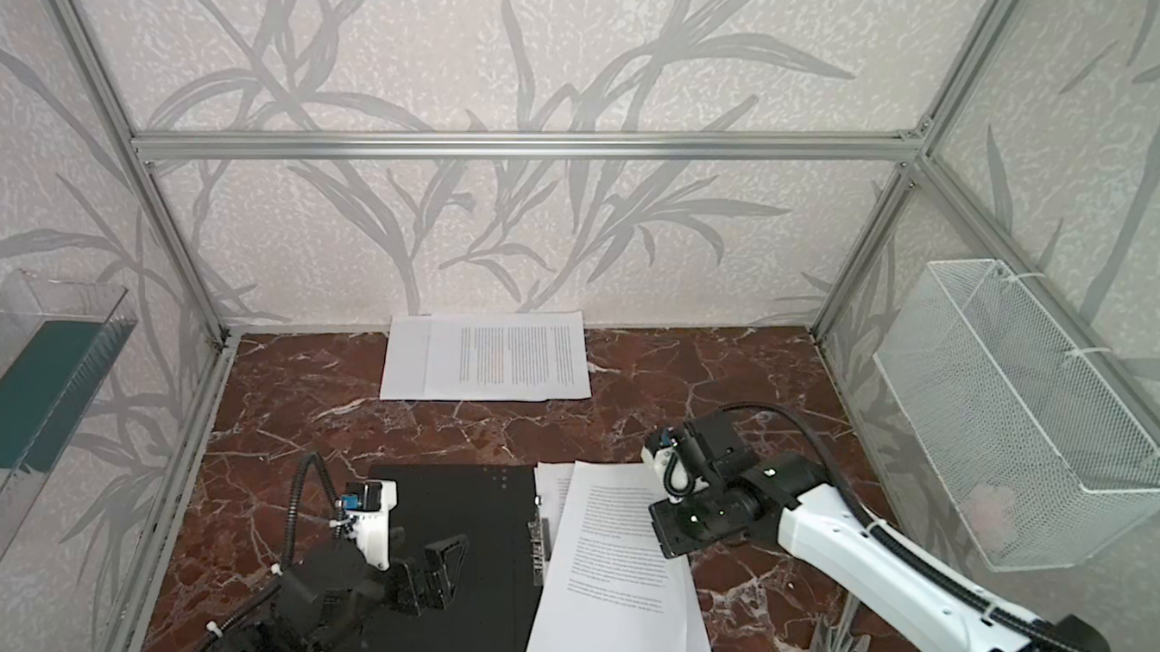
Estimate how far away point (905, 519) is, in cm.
103.9
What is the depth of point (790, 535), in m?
0.561
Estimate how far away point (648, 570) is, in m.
0.912
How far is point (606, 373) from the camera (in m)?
1.176
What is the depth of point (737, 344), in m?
1.226
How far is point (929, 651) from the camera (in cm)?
47.2
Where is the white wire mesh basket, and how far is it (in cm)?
(1051, 468), 62.9 cm
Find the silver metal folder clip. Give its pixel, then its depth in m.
(537, 529), 0.960 m
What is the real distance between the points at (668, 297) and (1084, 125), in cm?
62.1
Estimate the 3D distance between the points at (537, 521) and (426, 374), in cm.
35.8
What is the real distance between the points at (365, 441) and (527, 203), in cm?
48.8
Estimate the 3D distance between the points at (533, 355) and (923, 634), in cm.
80.3
